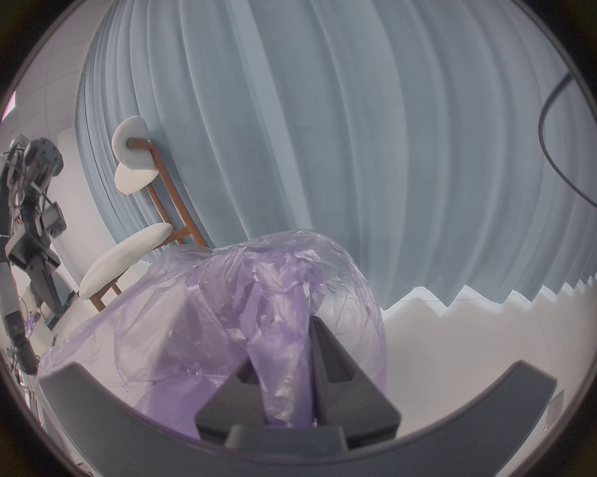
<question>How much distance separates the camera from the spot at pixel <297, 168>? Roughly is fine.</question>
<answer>31cm or so.</answer>
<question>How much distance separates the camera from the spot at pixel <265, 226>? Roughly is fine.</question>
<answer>46cm or so.</answer>
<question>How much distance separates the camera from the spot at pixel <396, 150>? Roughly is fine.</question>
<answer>22cm or so.</answer>
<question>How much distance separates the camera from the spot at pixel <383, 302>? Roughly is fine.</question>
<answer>43cm or so.</answer>
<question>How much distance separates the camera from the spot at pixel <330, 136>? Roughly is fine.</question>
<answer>30cm or so.</answer>
